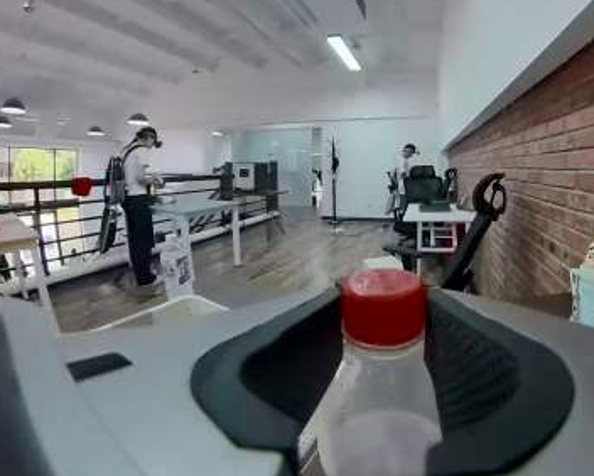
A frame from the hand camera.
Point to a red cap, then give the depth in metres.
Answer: (x=383, y=309), 0.1 meters
